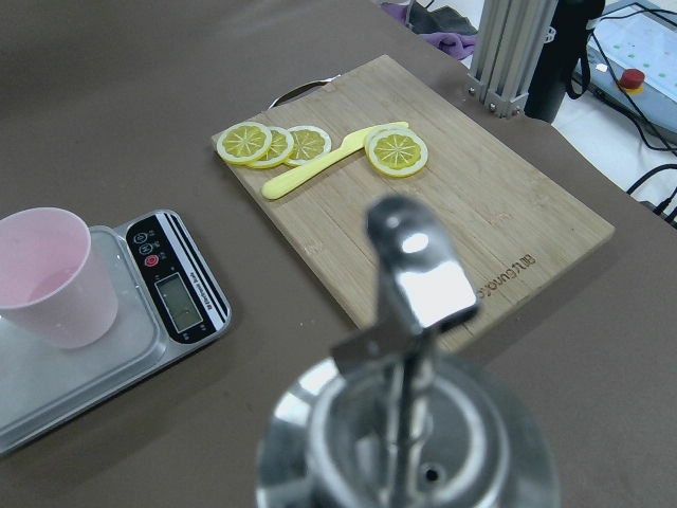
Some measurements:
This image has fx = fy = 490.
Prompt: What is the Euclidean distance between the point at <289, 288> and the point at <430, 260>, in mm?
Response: roughly 313 mm

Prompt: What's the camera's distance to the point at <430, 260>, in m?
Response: 0.125 m.

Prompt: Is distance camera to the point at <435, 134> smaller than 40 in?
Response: yep

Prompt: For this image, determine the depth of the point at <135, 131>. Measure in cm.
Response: The point at <135, 131> sits about 54.9 cm away.

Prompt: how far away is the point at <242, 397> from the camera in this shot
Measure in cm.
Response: 37.5 cm from the camera.

